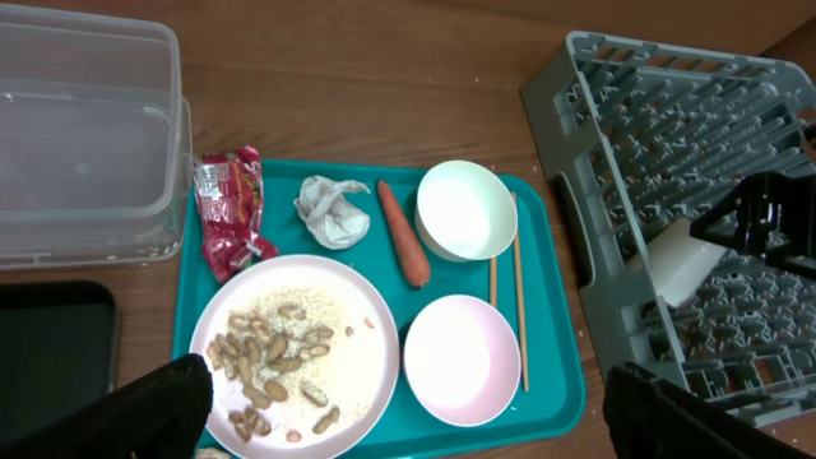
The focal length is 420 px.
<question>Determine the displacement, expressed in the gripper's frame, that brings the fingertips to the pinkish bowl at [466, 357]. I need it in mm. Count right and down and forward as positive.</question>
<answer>59, 236, 257</answer>
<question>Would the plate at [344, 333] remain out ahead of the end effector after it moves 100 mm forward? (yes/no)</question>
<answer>Yes.</answer>
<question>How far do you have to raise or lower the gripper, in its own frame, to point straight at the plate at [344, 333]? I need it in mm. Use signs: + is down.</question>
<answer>198</answer>
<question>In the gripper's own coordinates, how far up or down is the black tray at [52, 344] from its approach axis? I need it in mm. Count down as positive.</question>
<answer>163</answer>
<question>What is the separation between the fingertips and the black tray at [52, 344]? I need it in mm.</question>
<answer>388</answer>
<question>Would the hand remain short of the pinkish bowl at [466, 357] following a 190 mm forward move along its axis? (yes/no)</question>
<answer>Yes.</answer>
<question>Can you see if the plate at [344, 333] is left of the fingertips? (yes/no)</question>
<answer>Yes.</answer>
